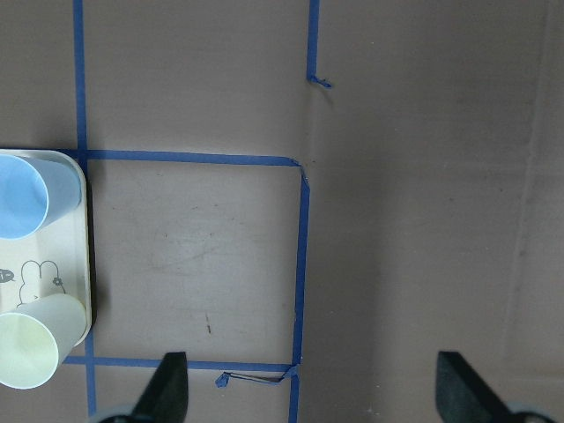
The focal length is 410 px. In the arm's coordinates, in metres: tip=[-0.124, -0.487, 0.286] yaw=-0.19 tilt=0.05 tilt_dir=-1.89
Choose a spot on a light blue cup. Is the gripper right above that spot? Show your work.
Light blue cup: pixel (30, 193)
Where the gripper would land: (297, 225)
Error right in the picture ≈ -0.288 m
Error up in the picture ≈ 0.038 m
Picture right, in the arm's axes = (cos(yaw), sin(yaw)) = (cos(-0.19), sin(-0.19)) = (0.982, -0.189)
Picture up, in the arm's axes = (-sin(yaw), cos(yaw)) = (0.189, 0.982)
Move = error right × picture right + error up × picture up = -0.288 × (0.982, -0.189) + 0.038 × (0.189, 0.982) = (-0.276, 0.092) m
Target = tip + move = (-0.124, -0.487) + (-0.276, 0.092) = (-0.400, -0.395) m
Length of the move = √((-0.276)² + 0.092²) = 0.291 m
Lined up (within 0.02 m)? 0.291 ≥ 0.02, so no
